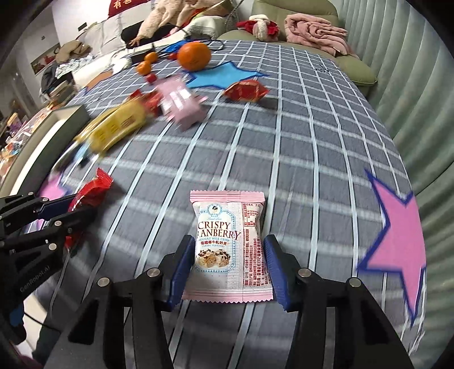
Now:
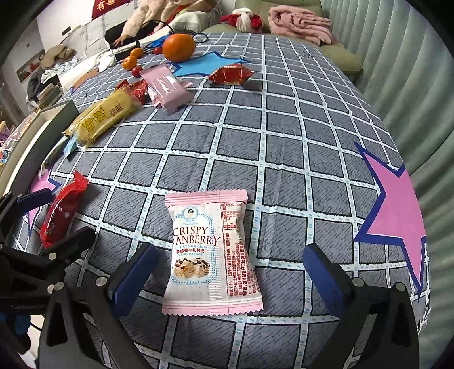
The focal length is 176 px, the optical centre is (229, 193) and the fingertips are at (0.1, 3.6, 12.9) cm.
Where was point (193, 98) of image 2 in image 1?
[206, 114]
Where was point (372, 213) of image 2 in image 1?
[375, 242]
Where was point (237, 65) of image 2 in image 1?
[253, 82]
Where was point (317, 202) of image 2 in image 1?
[322, 230]
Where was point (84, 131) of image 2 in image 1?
[96, 140]
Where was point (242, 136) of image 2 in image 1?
[255, 159]
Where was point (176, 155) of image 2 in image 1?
[189, 177]
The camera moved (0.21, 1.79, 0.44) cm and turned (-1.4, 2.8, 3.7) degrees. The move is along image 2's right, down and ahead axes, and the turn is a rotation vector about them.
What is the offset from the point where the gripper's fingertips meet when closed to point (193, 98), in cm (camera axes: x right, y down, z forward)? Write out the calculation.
In image 1: (206, 114)
Lens distortion: too large to triangulate
Depth ≈ 18.0 cm
Right of the camera ≈ -4.2 cm
Down from the camera ≈ -11.2 cm
Offset = (right, down, depth) − fingertips = (-4.2, -11.2, 18.0) − (0.1, 3.6, 12.9) = (-4.3, -14.8, 5.1) cm
Between the fingers? no
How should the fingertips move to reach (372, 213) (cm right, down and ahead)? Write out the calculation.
In image 1: (375, 242)
Lens distortion: too large to triangulate
Depth ≈ 12.1 cm
Right of the camera ≈ 13.1 cm
Down from the camera ≈ 1.8 cm
Offset = (right, down, depth) − fingertips = (13.1, 1.8, 12.1) − (0.1, 3.6, 12.9) = (13.0, -1.8, -0.8) cm
Between the fingers? no
